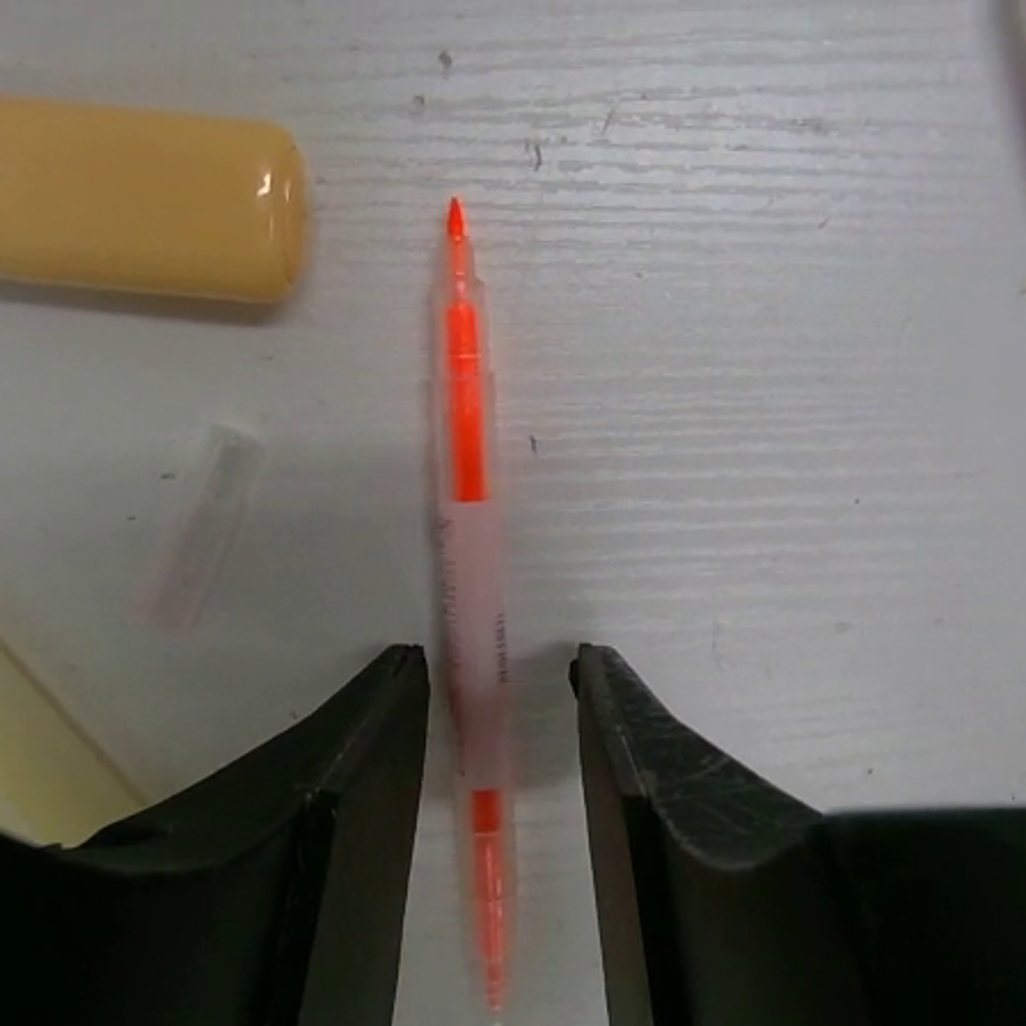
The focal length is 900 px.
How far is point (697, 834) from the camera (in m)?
0.071
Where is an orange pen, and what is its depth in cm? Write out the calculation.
Position in the image: (470, 527)
Endpoints: (451, 200), (497, 1016)
Span in the image = sqrt((497 - 451)**2 + (1016 - 200)**2) = 817 px
Real span ~ 14.3 cm
Distance from the camera = focal length * real span / span in the image = 900 * 14.3 / 817 = 15.8 cm
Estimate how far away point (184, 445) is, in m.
0.139
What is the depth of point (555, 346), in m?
0.142
